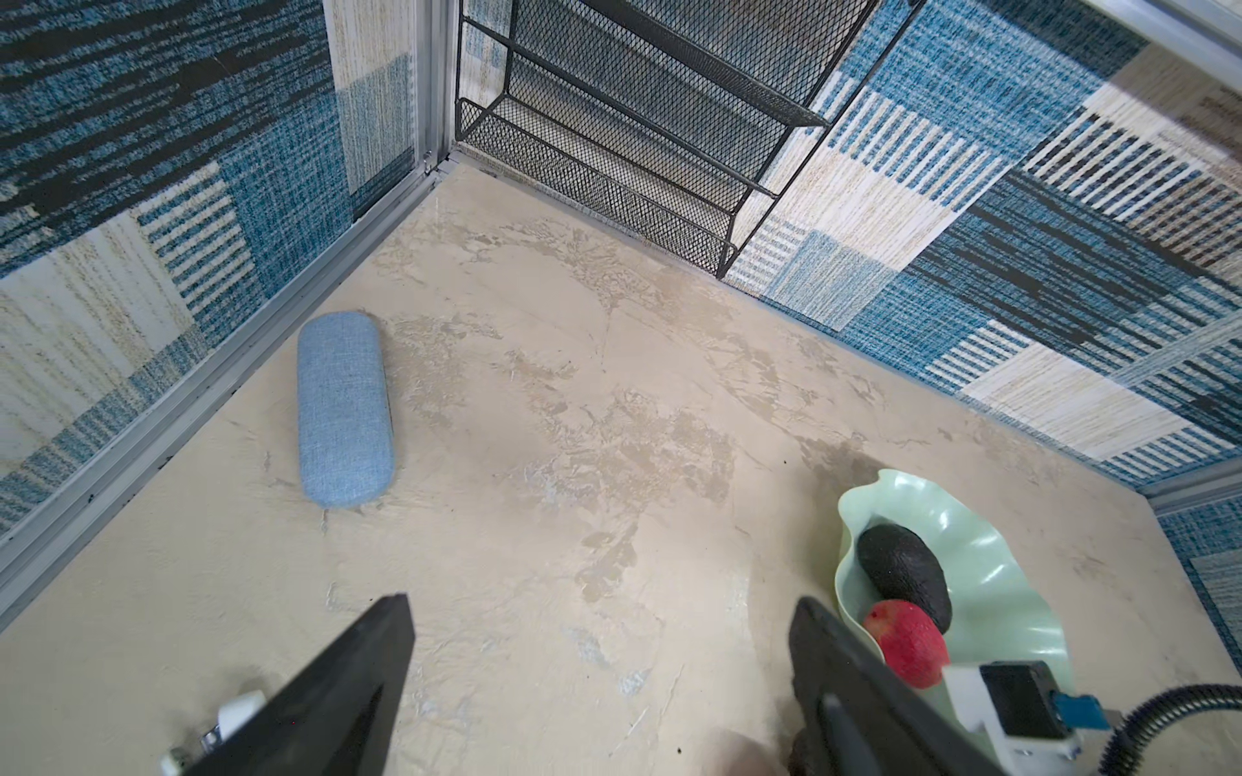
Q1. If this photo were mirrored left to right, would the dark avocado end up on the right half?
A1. no

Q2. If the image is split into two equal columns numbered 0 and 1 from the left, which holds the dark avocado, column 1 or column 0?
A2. column 1

